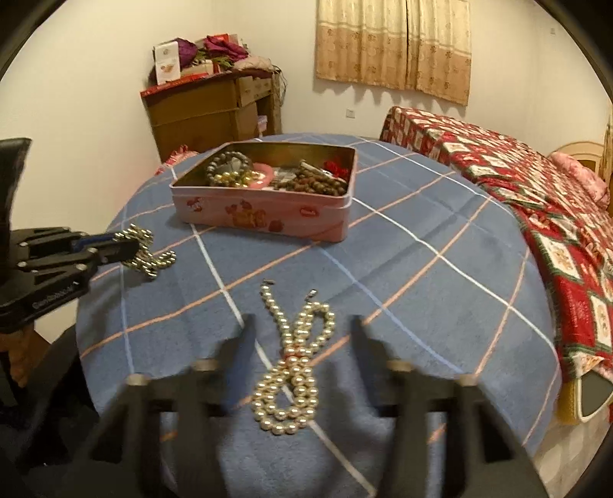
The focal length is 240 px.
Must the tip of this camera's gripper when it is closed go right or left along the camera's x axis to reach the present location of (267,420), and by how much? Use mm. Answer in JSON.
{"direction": "left", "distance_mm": 18}

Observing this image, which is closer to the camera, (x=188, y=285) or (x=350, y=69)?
(x=188, y=285)

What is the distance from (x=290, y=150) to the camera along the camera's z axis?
31.6 cm

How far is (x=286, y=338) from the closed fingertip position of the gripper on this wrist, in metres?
0.026

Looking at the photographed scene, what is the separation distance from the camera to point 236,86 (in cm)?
91.3

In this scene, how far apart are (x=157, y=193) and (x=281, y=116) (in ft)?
7.152

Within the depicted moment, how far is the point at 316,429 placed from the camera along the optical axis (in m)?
0.106

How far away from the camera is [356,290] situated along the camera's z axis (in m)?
0.181

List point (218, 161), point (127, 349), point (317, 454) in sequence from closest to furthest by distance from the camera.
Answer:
point (317, 454)
point (127, 349)
point (218, 161)

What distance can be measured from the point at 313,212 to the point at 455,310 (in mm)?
148

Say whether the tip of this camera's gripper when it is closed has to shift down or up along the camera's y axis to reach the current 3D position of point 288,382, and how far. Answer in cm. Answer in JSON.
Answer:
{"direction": "down", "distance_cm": 3.7}

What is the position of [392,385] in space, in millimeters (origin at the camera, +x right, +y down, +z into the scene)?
(33, 44, 70)

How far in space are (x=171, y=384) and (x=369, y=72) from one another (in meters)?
2.348

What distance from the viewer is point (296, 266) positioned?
201 millimetres

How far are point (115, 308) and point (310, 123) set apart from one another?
2.388 m

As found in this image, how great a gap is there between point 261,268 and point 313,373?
10.1cm

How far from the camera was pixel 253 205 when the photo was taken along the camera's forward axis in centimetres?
21.5

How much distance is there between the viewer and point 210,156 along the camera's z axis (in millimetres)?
292

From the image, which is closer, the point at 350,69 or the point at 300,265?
the point at 300,265

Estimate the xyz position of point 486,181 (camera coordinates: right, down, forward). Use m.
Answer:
(0.414, -0.176, 0.374)

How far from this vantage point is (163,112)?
0.990 m

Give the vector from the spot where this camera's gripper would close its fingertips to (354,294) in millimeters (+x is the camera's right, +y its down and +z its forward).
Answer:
(42, -10, 48)

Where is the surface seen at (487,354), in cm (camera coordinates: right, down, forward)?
(14.2, 7.1, 12.4)

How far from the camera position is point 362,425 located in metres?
0.105

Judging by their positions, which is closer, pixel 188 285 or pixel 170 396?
pixel 170 396

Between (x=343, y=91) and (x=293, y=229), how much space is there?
223.3 cm

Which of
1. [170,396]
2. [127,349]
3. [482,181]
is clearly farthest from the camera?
[482,181]
